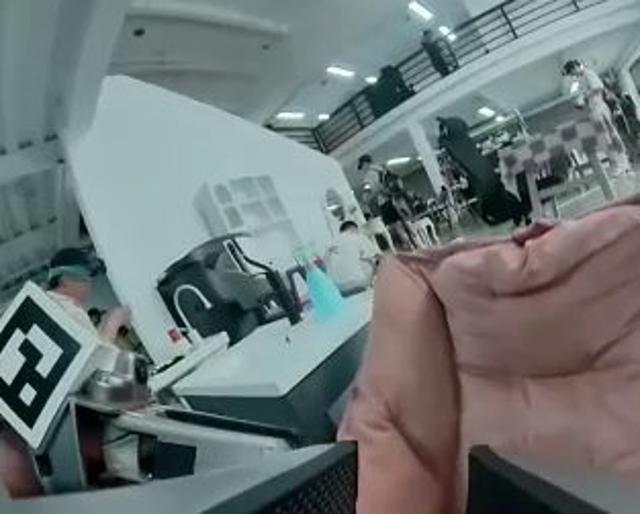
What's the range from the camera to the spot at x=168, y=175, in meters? About 3.341 meters.
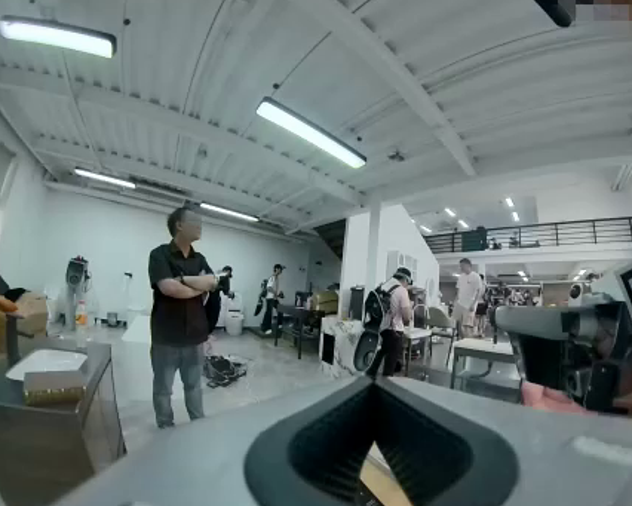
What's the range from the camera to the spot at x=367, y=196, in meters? About 3.625 meters.
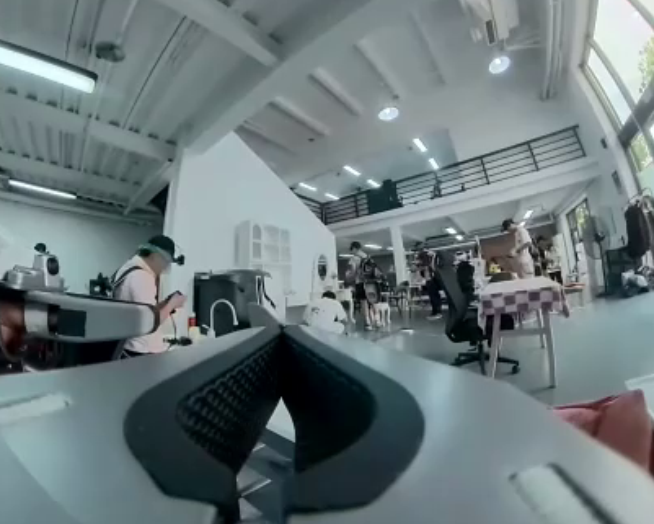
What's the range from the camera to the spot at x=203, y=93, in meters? About 1.660 meters.
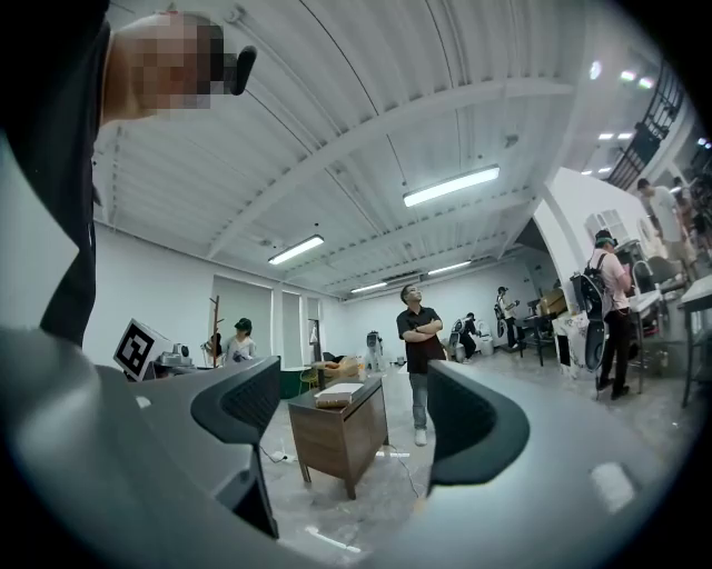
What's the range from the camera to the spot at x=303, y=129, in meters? About 1.148 meters.
